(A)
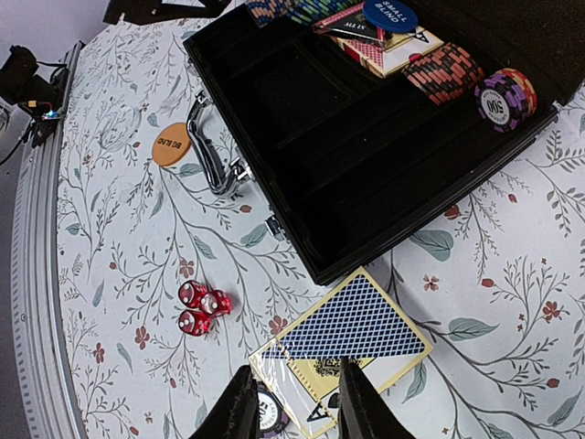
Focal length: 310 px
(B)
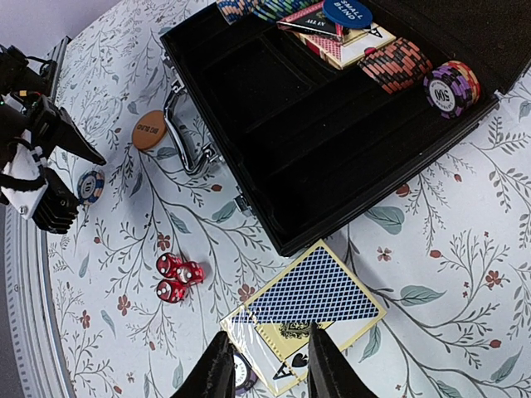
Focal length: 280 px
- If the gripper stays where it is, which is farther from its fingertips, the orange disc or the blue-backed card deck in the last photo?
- the orange disc
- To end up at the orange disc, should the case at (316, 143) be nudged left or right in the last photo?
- left
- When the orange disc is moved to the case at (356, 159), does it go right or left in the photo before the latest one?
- right
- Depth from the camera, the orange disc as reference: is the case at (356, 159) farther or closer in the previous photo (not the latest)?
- closer
